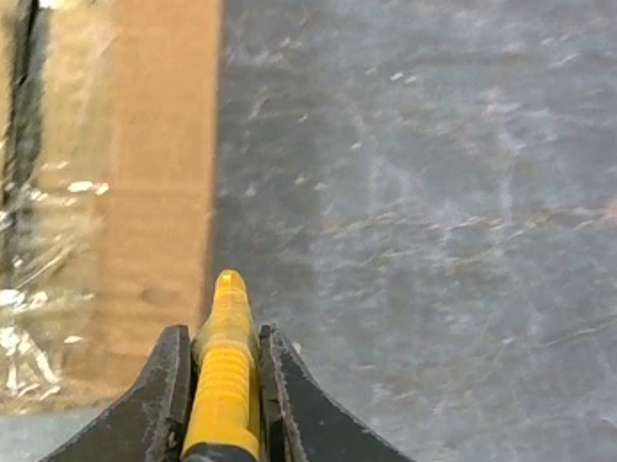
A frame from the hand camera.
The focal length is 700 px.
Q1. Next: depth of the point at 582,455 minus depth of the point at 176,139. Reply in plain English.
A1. Seen from the camera, the point at 582,455 lies further off than the point at 176,139 by about 140 millimeters.

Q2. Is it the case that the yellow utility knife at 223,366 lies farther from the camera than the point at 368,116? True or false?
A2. false

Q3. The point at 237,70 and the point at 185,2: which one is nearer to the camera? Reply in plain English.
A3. In the depth comparison of the point at 237,70 and the point at 185,2, the closer one is the point at 185,2.

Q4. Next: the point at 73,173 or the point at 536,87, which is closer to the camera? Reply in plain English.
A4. Comparing the point at 73,173 and the point at 536,87, the smaller distance from the camera belongs to the point at 73,173.

